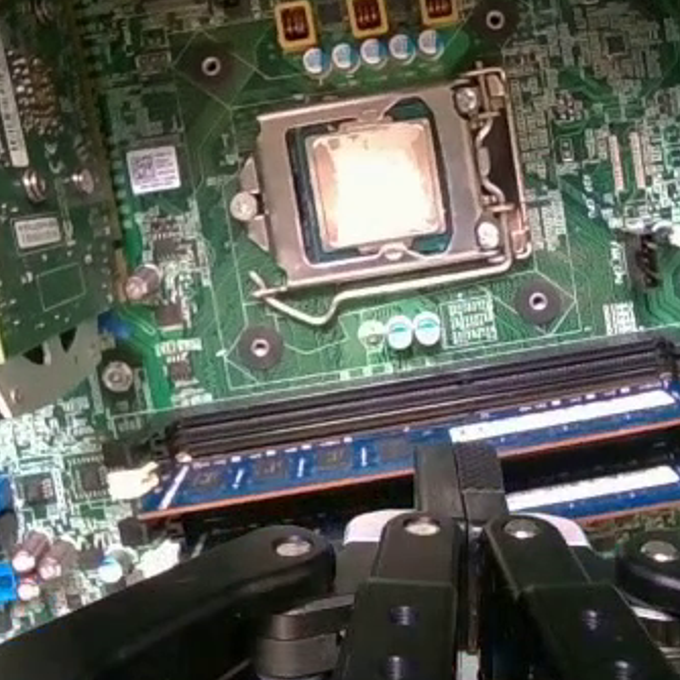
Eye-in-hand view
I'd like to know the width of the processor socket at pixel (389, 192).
The processor socket at pixel (389, 192) has a width of 51 mm.
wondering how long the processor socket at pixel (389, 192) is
Tip to tip, the processor socket at pixel (389, 192) measures about 73 mm.
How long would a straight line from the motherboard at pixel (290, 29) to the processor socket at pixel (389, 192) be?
distance from the motherboard at pixel (290, 29) to the processor socket at pixel (389, 192) is roughly 48 mm
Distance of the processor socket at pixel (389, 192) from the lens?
Along the camera's viewing axis, the processor socket at pixel (389, 192) is 207 mm out.
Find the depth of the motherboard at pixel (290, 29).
In camera coordinates, the motherboard at pixel (290, 29) has a depth of 204 mm.
